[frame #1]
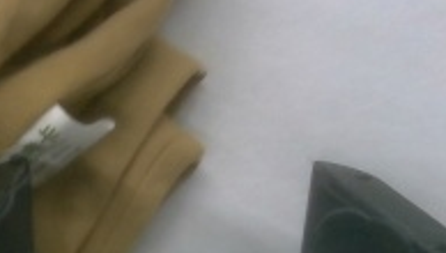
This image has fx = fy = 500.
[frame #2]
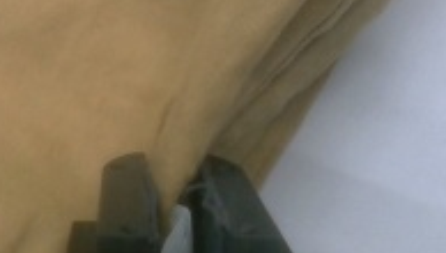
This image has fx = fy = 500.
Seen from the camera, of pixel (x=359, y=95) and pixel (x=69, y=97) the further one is pixel (x=359, y=95).
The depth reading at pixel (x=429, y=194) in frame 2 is 12 cm.
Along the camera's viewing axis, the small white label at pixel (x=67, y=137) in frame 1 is 9 cm out.
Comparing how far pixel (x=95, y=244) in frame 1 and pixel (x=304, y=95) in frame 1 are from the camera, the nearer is pixel (x=95, y=244) in frame 1.
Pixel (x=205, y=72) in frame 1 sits 14 cm from the camera.
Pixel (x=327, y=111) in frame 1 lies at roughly 14 cm from the camera.
